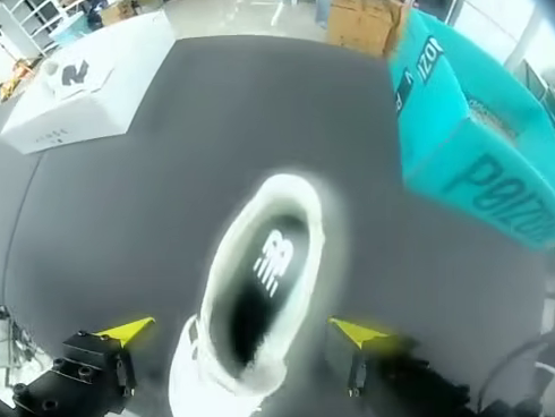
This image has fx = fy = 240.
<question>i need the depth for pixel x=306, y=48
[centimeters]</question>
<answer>about 39.3 cm</answer>
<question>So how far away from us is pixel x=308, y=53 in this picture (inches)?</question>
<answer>about 15.2 in</answer>
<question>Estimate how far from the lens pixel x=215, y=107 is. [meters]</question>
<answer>about 0.336 m</answer>
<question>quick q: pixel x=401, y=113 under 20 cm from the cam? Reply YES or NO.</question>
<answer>NO</answer>
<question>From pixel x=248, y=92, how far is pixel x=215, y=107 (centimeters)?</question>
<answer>about 5.7 cm</answer>
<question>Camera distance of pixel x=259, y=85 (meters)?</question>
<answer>about 0.351 m</answer>
